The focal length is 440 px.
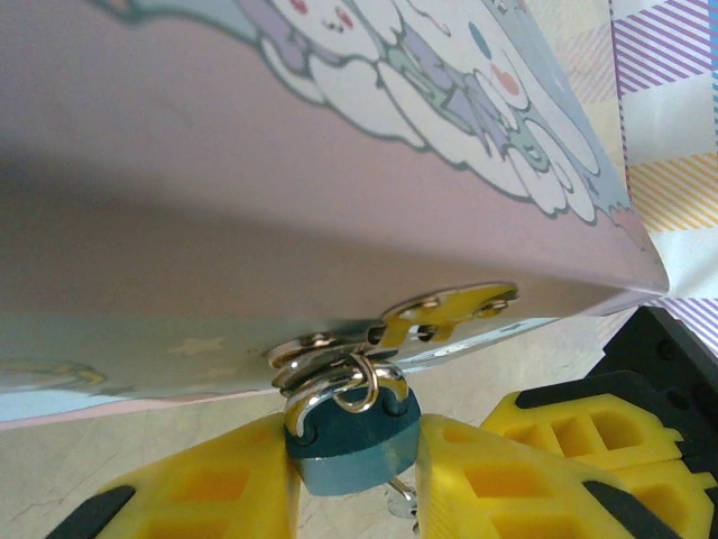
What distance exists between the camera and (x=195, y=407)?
14.3 cm

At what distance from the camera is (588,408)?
123mm

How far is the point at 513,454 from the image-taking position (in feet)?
0.234

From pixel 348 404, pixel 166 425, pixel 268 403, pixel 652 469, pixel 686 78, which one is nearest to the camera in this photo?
pixel 348 404

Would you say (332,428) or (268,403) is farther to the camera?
(268,403)

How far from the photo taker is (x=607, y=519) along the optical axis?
0.055 metres

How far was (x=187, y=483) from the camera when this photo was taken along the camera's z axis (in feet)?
0.221

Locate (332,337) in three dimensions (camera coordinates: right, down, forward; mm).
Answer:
(-3, 11, 71)

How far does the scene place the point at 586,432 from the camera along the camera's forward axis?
0.118 metres

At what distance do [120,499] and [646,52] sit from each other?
2.168ft

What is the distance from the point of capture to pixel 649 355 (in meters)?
0.143

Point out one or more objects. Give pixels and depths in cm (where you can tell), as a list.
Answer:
- padlock (351,444): 7.6 cm
- tin (282,168)

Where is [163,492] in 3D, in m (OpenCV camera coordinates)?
(-0.027, 0.031, 0.062)

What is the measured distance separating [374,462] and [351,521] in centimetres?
13.4

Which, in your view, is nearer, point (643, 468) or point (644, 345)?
point (643, 468)

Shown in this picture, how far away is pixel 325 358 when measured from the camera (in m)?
0.072

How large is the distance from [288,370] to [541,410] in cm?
8.6

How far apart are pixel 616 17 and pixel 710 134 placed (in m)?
0.177
